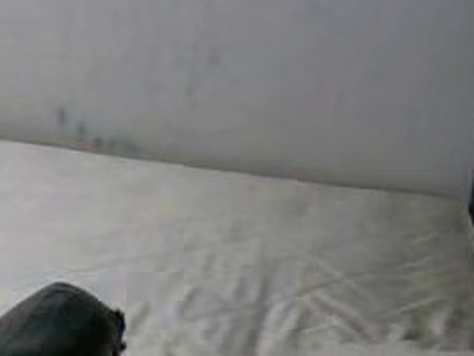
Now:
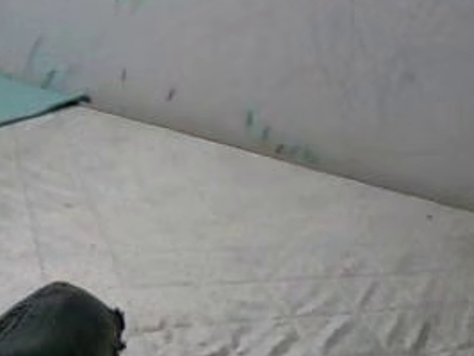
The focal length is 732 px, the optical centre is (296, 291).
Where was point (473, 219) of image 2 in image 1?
[290, 186]
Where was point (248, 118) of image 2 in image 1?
[61, 115]
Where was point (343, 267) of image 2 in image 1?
[181, 242]
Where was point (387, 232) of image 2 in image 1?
[215, 206]
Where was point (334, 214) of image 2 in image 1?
[162, 196]
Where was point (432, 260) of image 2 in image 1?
[260, 225]
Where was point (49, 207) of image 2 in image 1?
out of view
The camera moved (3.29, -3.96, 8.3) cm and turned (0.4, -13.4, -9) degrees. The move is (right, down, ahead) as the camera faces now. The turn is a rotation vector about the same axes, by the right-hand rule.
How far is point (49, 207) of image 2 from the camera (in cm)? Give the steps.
Match in image 1: out of view, so can't triangulate
Depth ≈ 109.1 cm
